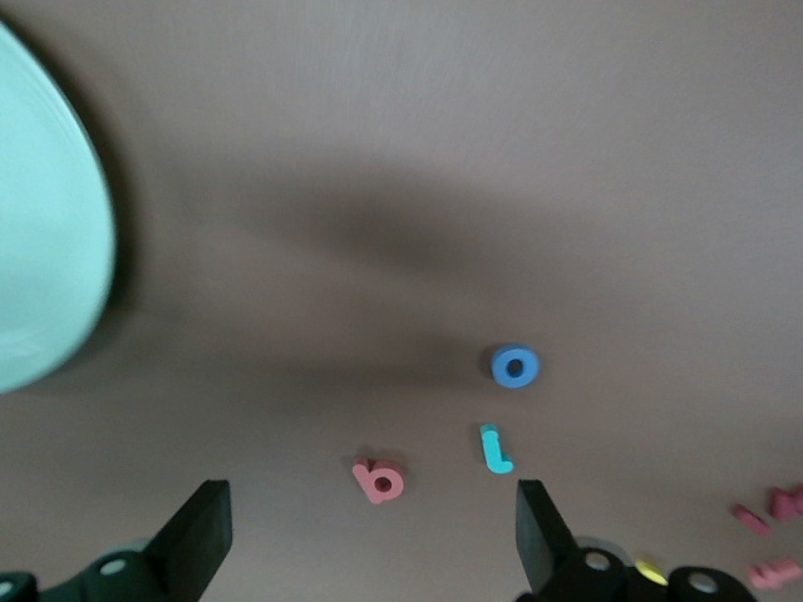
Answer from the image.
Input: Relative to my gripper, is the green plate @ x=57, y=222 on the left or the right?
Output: left
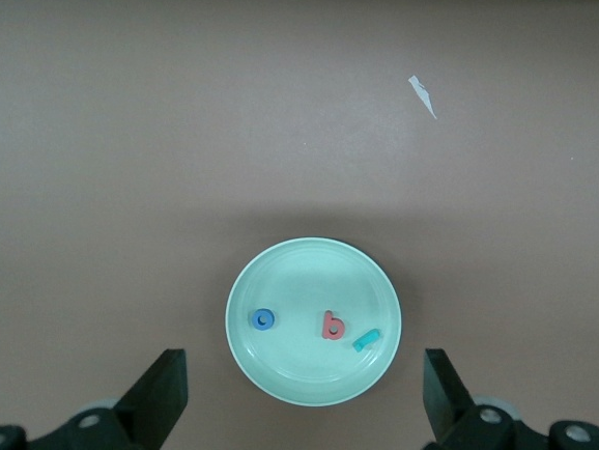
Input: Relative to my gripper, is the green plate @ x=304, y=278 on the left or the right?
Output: left
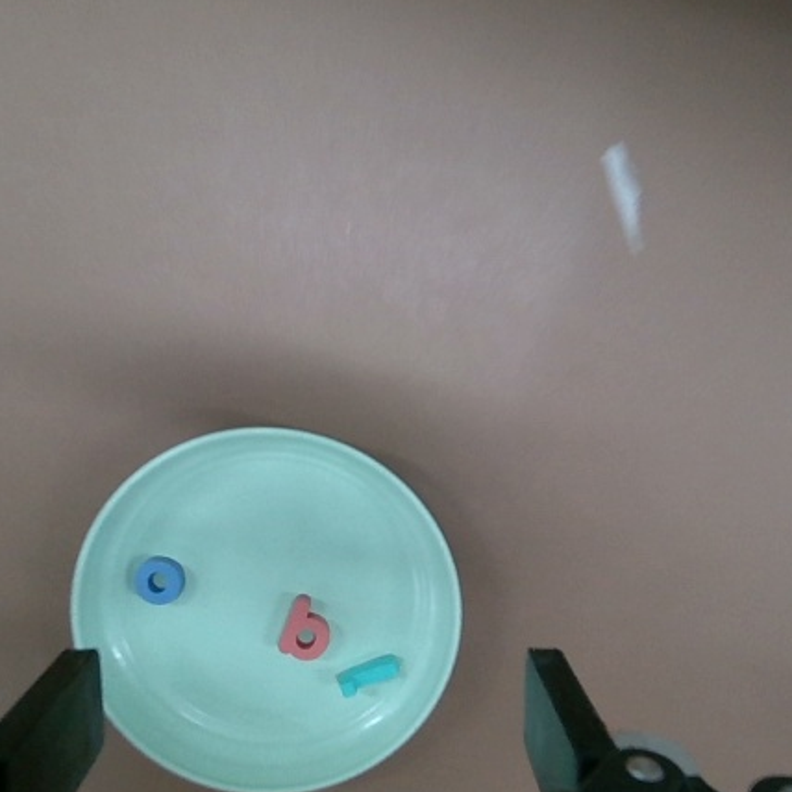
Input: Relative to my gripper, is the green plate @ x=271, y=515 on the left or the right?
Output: left
